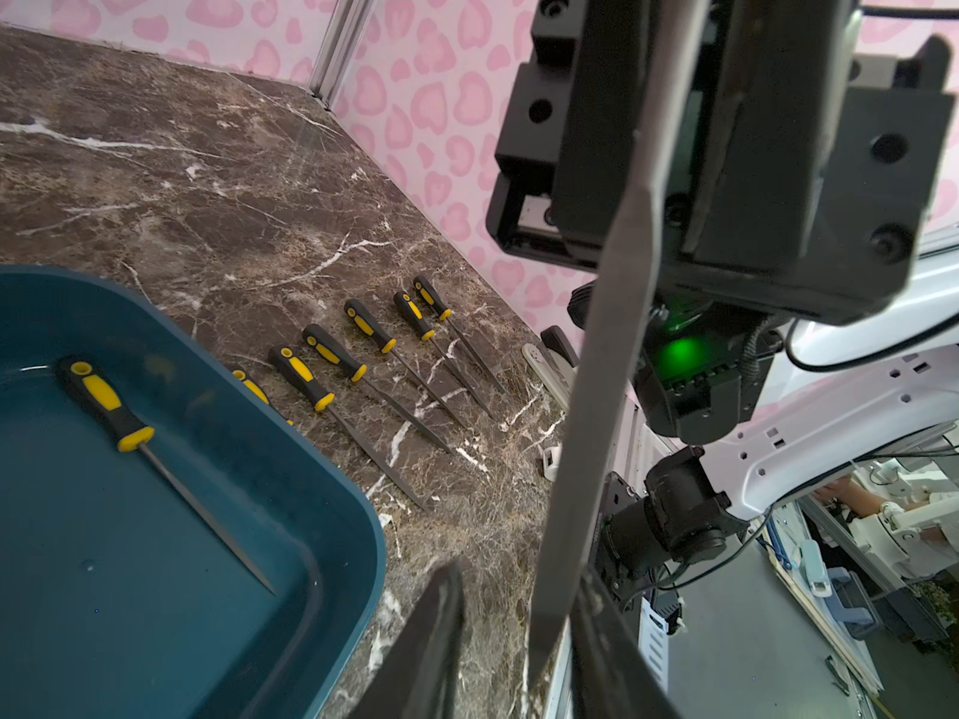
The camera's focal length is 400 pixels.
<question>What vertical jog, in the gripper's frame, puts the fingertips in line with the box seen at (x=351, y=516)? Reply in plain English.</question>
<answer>The gripper's vertical error to the box seen at (x=351, y=516), expressed in its own frame, is 10.5 cm down.</answer>
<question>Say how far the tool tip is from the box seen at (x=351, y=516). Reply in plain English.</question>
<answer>The distance separating the box seen at (x=351, y=516) from the fingertips is 18.6 cm.</answer>
